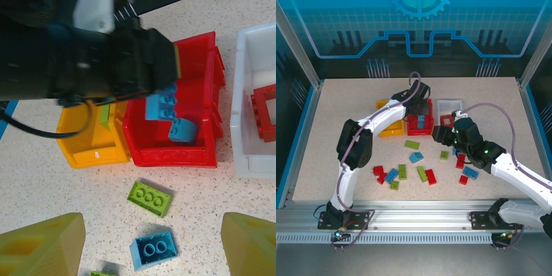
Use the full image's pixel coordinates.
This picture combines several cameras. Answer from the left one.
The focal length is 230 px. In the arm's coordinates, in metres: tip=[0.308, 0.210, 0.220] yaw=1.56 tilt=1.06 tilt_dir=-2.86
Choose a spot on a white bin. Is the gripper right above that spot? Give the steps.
White bin: pixel (240, 86)
Spot straight below the gripper: (237, 253)
Offset right in the picture ≈ 0.048 m
Offset up in the picture ≈ 0.162 m
Picture right, in the arm's axes = (cos(yaw), sin(yaw)) = (cos(1.56), sin(1.56)) = (0.011, 1.000)
Picture up, in the arm's axes = (-sin(yaw), cos(yaw)) = (-1.000, 0.011)
Move = offset right · picture right + offset up · picture up = 0.048 · (0.011, 1.000) + 0.162 · (-1.000, 0.011) = (-0.161, 0.050) m
Goal = tip + move = (0.308, 0.210) + (-0.161, 0.050) = (0.147, 0.260) m
Distance to move = √((-0.161)² + 0.050²) = 0.169 m
Lined up (within 0.02 m)? 0.169 ≥ 0.02, so no
